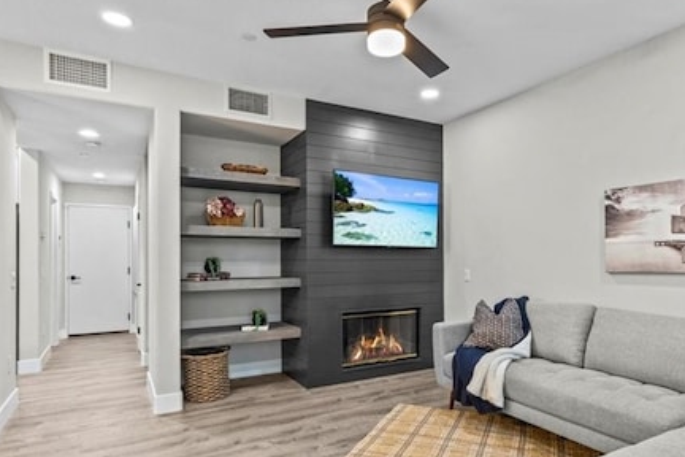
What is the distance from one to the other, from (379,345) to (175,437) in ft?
7.32

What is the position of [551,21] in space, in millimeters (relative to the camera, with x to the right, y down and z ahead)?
(1363, -1333, 2869)

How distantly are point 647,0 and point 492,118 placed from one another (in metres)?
1.88

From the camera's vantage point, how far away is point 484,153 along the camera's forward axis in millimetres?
4494

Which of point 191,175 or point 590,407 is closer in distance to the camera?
point 590,407

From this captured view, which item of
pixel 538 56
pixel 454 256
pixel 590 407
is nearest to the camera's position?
pixel 590 407

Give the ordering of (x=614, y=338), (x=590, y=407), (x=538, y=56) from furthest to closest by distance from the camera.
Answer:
(x=538, y=56) → (x=614, y=338) → (x=590, y=407)

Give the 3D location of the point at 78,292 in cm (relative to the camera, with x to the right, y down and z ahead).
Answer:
(-423, 108, 764)

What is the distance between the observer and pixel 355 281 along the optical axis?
4.51 m

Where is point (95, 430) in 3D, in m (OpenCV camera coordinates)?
(-1.80, 1.51, 3.37)

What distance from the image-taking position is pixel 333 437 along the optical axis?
302 cm

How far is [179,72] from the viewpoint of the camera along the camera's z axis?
12.9ft

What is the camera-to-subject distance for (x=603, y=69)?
11.0 ft

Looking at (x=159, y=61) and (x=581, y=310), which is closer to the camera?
(x=581, y=310)

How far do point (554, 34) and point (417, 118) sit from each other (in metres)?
1.99

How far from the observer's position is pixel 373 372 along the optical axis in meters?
4.49

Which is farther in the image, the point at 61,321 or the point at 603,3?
the point at 61,321

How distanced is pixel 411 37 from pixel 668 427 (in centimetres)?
243

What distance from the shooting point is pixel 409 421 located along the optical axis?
322 cm

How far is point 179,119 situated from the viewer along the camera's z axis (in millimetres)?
4046

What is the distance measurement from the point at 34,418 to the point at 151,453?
140cm

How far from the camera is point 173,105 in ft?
13.0

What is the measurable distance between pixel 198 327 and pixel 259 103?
2.24 m
